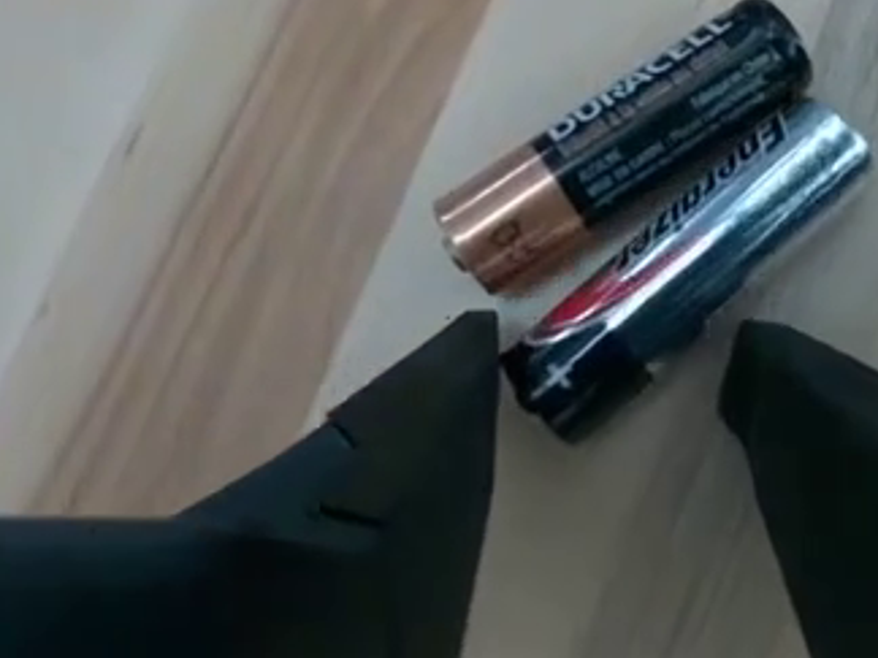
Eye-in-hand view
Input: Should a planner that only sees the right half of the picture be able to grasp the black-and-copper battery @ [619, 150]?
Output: yes
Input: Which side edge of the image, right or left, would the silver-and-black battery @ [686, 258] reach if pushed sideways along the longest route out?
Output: left
